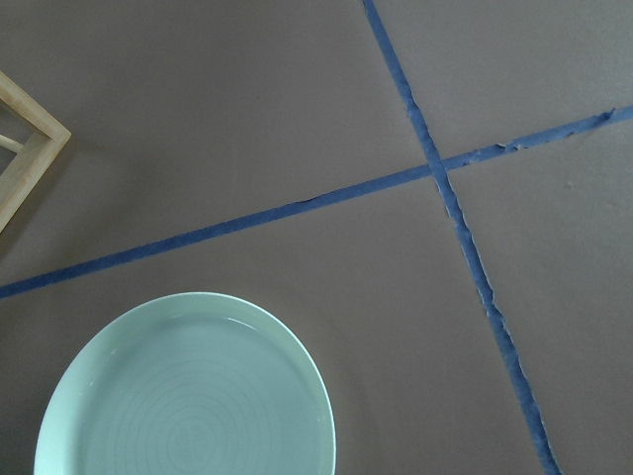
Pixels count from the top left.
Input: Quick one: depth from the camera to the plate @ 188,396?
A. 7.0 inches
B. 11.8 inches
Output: B.
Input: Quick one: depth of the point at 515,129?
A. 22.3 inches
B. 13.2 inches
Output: B.
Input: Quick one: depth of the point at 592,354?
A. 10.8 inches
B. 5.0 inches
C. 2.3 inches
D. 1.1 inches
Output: A.
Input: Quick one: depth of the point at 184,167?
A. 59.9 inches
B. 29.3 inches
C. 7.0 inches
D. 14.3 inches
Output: D.
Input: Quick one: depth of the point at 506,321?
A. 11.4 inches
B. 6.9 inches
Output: A.
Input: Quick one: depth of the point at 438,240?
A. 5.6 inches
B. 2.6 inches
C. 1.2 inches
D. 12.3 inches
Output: D.
